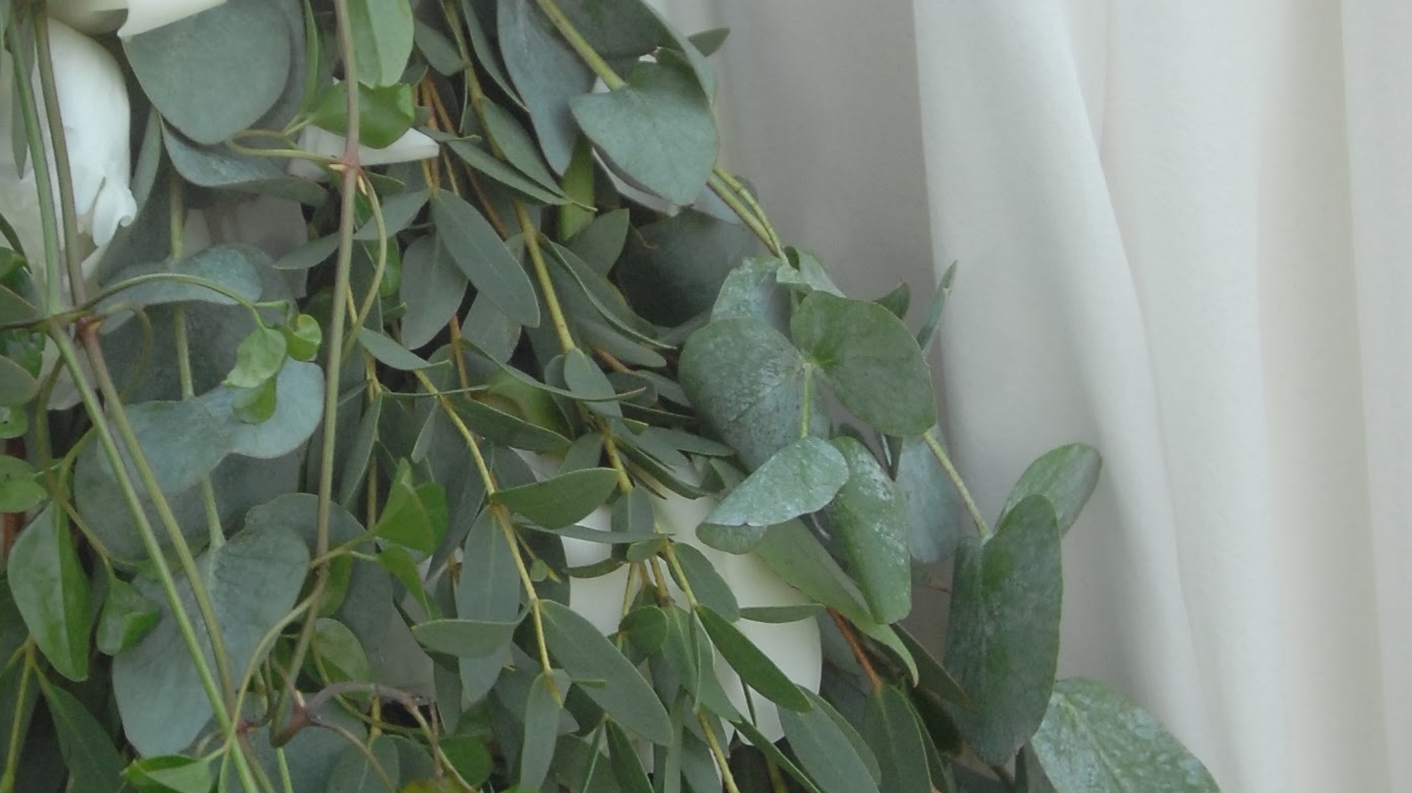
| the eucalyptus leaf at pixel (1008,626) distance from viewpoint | 86 cm |
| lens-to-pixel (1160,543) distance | 89 cm |
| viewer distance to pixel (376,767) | 82 cm |
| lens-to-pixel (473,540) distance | 84 cm |
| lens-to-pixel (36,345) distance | 82 cm |
